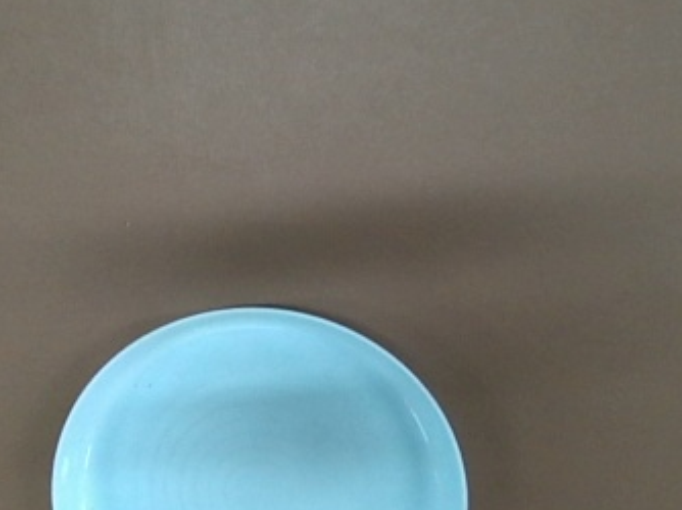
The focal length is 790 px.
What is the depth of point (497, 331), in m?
0.338
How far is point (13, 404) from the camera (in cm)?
36.7
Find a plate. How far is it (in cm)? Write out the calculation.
Pixel: (262, 486)
Edges: (54, 497), (466, 497)
Span in pixels = 466 − 54 = 412 px
Real span ≈ 18.8 cm
Distance from the camera = focal length × real span / span in pixels = 790 × 18.8 / 412 = 36.0 cm
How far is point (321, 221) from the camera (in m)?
0.333
